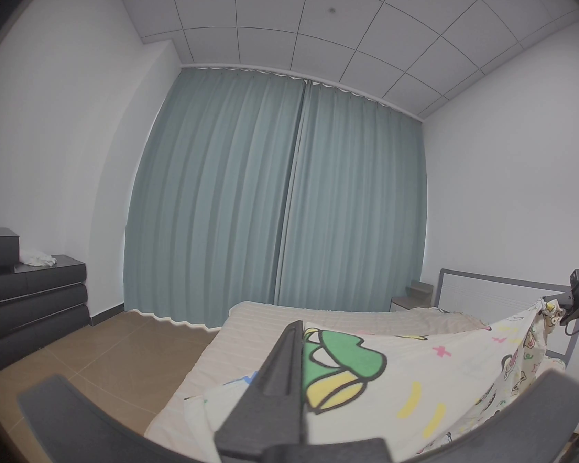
Quick one: depth of the spot at (432, 277)? In meters, please. A rough figure will do. Return JSON.
Answer: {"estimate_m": 1.6}
Quick one: depth of the spot at (231, 290)? In meters, please. A rough figure will do. Return JSON.
Answer: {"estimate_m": 1.6}
Quick one: depth of the spot at (290, 109)? In meters, please. A rough figure will do. Return JSON.
Answer: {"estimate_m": 1.7}
Quick one: depth of the spot at (174, 140)? In meters, please. A rough figure will do. Return JSON.
Answer: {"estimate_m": 1.6}
Quick one: depth of the spot at (205, 287)? In meters, please. A rough figure will do. Return JSON.
Answer: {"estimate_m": 1.6}
